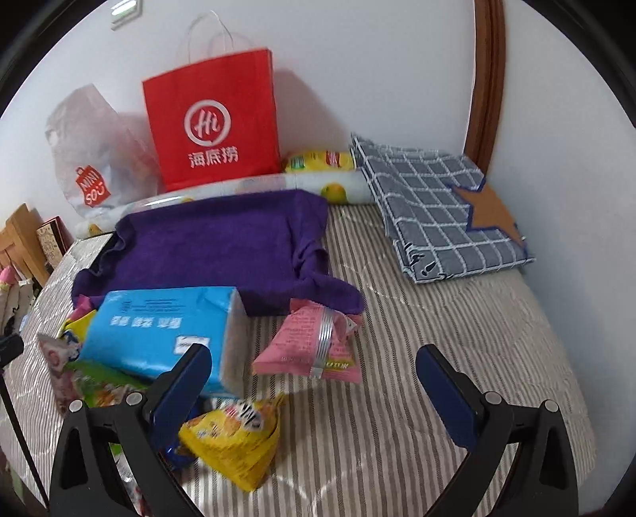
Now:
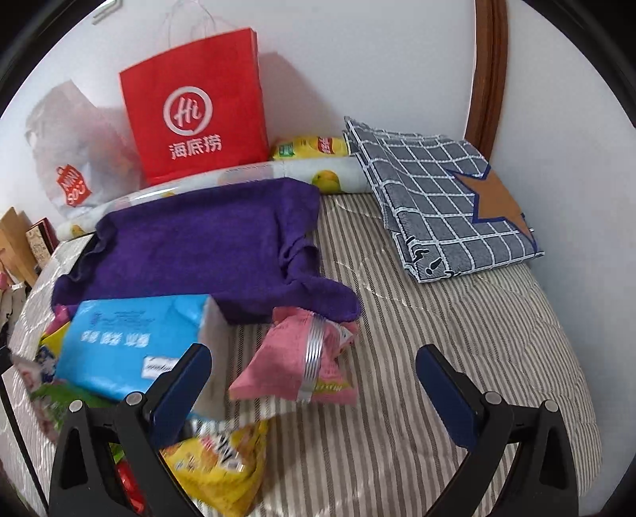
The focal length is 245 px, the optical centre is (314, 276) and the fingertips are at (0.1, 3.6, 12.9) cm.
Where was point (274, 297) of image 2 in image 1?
[290, 291]
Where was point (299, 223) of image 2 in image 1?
[310, 230]
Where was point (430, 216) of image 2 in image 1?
[427, 225]
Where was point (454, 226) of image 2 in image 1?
[449, 234]
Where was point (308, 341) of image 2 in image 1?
[320, 324]
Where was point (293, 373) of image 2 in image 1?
[307, 351]
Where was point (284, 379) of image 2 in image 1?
[299, 356]
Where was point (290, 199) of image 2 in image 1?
[302, 208]
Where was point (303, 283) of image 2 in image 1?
[315, 280]
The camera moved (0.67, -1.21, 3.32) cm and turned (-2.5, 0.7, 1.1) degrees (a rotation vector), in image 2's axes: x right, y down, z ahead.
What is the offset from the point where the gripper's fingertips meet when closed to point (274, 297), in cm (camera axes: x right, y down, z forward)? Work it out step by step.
In image 1: (290, 291)
Lens distortion: small
With the camera's turn undone = (290, 291) rotated by (2.5, -0.7, -1.1) degrees = (287, 281)
Parallax in y = 281 - 297 = -16 px
Pixels from centre = 281 - 276 = 5 px
Depth = (focal length × move down - pixels from centre × move ahead) / parallax = (245 × (-1.21) - 5 × 3.32) / (-16) = (-296.45 - 16.6) / (-16) = -313.05 / (-16) = 19.6 cm
Right of the camera = (x - centre x) × depth / focal length = (274 - 314) × 19.6 / 245 = -3.2 cm
Down from the camera = (y - centre y) × depth / focal length = (297 - 276) × 19.6 / 245 = 1.7 cm
Offset = (right, down, depth) - fingertips = (-3.2, 1.7, 19.6) - (0.1, 3.6, 12.9) = (-3.3, -1.9, 6.7) cm
Between the fingers? no
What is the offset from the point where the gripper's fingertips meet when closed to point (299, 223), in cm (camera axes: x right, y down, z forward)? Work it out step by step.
In image 1: (310, 230)
Lens distortion: small
With the camera's turn undone = (310, 230) rotated by (2.5, -0.7, -1.1) degrees = (306, 219)
Parallax in x = 306 - 299 = 7 px, too small to triangulate
Depth by eye ≈ 25.3 cm
Right of the camera = (x - centre x) × depth / focal length = (299 - 314) × 25.3 / 245 = -1.5 cm
Down from the camera = (y - centre y) × depth / focal length = (223 - 276) × 25.3 / 245 = -5.5 cm
Offset = (right, down, depth) - fingertips = (-1.5, -5.5, 25.3) - (0.1, 3.6, 12.9) = (-1.6, -9.1, 12.4) cm
Between the fingers? no
